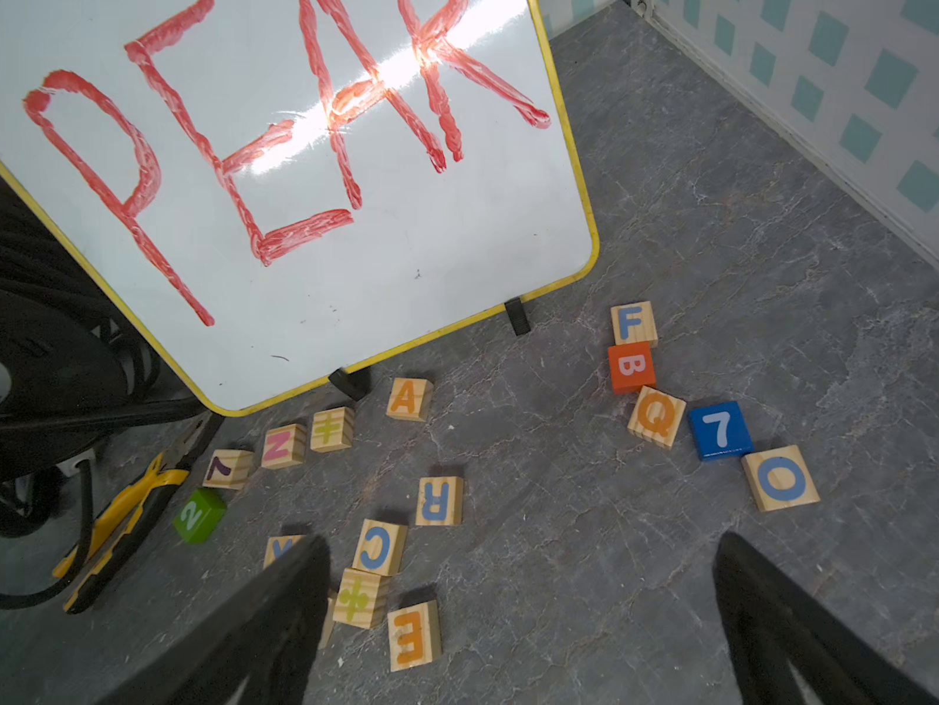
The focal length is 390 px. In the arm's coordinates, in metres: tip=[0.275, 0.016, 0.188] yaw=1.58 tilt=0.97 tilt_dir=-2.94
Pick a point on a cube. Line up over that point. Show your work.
Cube: pixel (205, 507)
Where the gripper would land: (602, 565)
Gap right in the image ≈ -0.324 m
Gap up in the image ≈ 0.036 m
Image right, in the arm's axes = (cos(yaw), sin(yaw)) = (cos(1.58), sin(1.58)) = (-0.009, 1.000)
Image up, in the arm's axes = (-sin(yaw), cos(yaw)) = (-1.000, -0.009)
Move = gap right * image right + gap up * image up = -0.324 * (-0.009, 1.000) + 0.036 * (-1.000, -0.009) = (-0.033, -0.324) m
Target = tip + move = (0.275, 0.016) + (-0.033, -0.324) = (0.242, -0.308) m
Distance to move = sqrt((-0.033)^2 + (-0.324)^2) = 0.326 m
Lined up already (within 0.02 m)? 0.326 >= 0.02, so no
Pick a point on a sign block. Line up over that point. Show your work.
Sign block: pixel (412, 625)
Where the gripper would land: (602, 565)
Gap right in the image ≈ -0.122 m
Gap up in the image ≈ -0.033 m
Image right, in the arm's axes = (cos(yaw), sin(yaw)) = (cos(1.58), sin(1.58)) = (-0.009, 1.000)
Image up, in the arm's axes = (-sin(yaw), cos(yaw)) = (-1.000, -0.009)
Move = gap right * image right + gap up * image up = -0.122 * (-0.009, 1.000) + (-0.033) * (-1.000, -0.009) = (0.034, -0.122) m
Target = tip + move = (0.275, 0.016) + (0.034, -0.122) = (0.309, -0.106) m
Distance to move = sqrt(0.034^2 + (-0.122)^2) = 0.127 m
Lined up already (within 0.02 m)? 0.127 >= 0.02, so no
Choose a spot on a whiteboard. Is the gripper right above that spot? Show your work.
Whiteboard: pixel (287, 253)
Where the gripper would land: (602, 565)
Gap right in the image ≈ -0.205 m
Gap up in the image ≈ 0.191 m
Image right, in the arm's axes = (cos(yaw), sin(yaw)) = (cos(1.58), sin(1.58)) = (-0.009, 1.000)
Image up, in the arm's axes = (-sin(yaw), cos(yaw)) = (-1.000, -0.009)
Move = gap right * image right + gap up * image up = -0.205 * (-0.009, 1.000) + 0.191 * (-1.000, -0.009) = (-0.189, -0.207) m
Target = tip + move = (0.275, 0.016) + (-0.189, -0.207) = (0.086, -0.191) m
Distance to move = sqrt((-0.189)^2 + (-0.207)^2) = 0.280 m
Lined up (within 0.02 m)? 0.280 >= 0.02, so no
